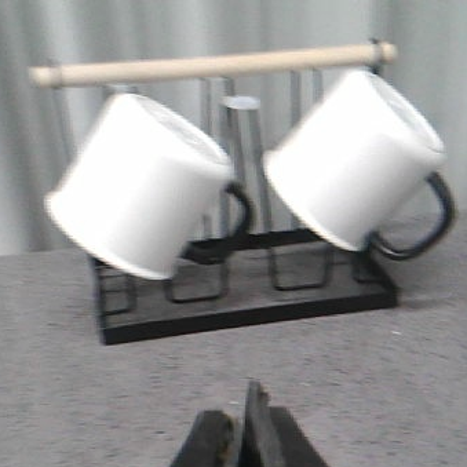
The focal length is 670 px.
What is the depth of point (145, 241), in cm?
41.9
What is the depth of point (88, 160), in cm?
41.7
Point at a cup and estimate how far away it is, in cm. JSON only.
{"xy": [145, 175], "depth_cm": 39.7}
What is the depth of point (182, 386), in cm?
44.1
